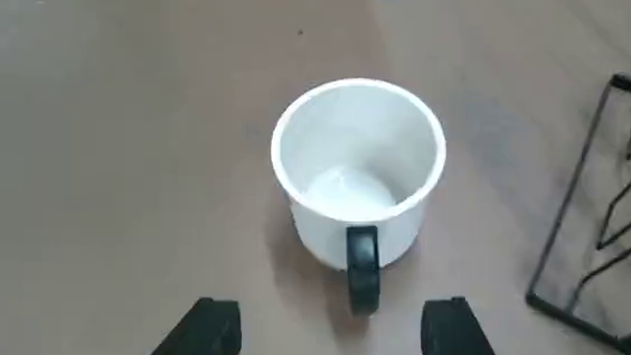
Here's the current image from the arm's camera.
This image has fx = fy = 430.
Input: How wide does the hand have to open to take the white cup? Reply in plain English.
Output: Just about 86 mm.
